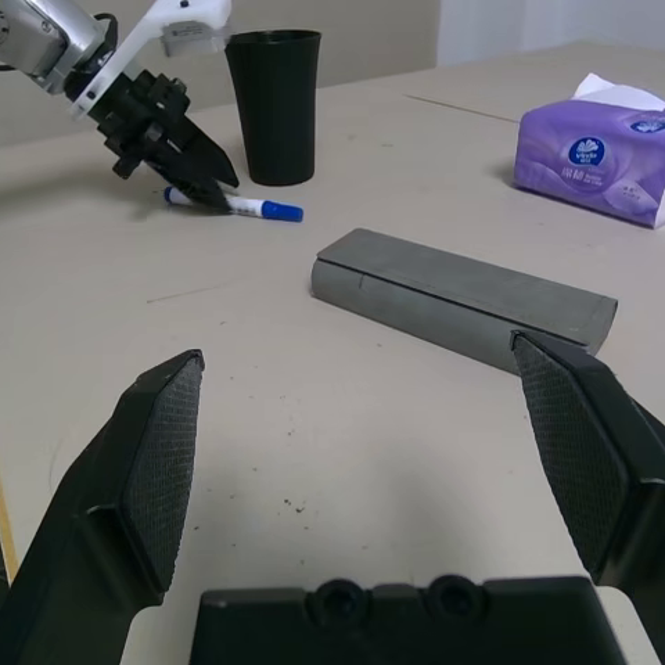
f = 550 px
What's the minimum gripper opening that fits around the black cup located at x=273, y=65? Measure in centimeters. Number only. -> 6.7
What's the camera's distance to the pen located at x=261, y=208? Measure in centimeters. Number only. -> 43.5
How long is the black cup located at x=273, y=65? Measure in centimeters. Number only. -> 13.3
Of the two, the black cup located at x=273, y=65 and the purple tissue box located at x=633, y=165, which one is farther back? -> black cup
